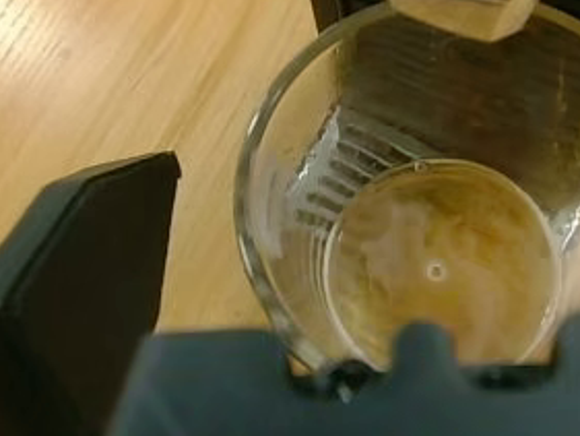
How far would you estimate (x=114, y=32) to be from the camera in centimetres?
24.3

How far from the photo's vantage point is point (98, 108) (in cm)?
23.4

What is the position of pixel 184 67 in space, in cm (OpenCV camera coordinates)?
(-3.8, -5.5, 23.4)

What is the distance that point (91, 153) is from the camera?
8.99 inches

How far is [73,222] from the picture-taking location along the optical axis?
9.3cm

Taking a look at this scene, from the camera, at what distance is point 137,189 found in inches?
4.35

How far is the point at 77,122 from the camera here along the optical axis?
233mm

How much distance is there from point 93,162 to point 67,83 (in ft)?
0.112

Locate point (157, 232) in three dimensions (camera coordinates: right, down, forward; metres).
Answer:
(-0.023, 0.003, 0.117)

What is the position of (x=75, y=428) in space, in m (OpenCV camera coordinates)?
(-0.029, 0.029, 0.091)

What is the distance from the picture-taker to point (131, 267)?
0.107m

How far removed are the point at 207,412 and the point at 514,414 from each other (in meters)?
0.025

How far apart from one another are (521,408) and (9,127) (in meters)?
0.226

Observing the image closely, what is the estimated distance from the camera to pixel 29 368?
85 millimetres

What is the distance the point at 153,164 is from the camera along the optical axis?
0.382ft
